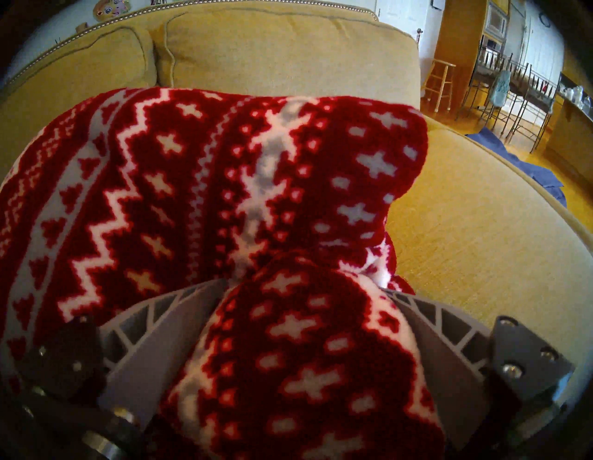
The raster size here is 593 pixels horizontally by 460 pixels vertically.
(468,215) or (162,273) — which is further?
(468,215)

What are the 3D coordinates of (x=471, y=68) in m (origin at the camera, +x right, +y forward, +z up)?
(2.137, 2.187, 1.958)

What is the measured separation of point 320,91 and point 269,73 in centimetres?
10.0

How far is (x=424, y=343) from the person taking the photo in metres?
0.074

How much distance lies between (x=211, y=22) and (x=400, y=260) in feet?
1.485

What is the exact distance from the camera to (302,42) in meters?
0.367

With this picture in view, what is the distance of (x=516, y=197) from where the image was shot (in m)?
0.298

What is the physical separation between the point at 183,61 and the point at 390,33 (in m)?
0.467

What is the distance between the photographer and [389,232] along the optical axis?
0.246 meters

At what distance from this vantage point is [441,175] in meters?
0.325

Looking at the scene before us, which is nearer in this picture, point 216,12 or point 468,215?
point 468,215

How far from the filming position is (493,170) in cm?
34.9

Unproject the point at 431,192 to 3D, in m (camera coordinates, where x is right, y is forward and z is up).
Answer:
(0.187, 0.295, 0.050)

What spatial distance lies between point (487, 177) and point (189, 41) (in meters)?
0.536

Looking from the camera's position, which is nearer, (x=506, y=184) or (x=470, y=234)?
(x=470, y=234)

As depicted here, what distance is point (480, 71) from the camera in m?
1.976

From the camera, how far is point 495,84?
6.009 feet

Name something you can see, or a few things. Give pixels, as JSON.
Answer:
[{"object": "blanket", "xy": [192, 180]}]
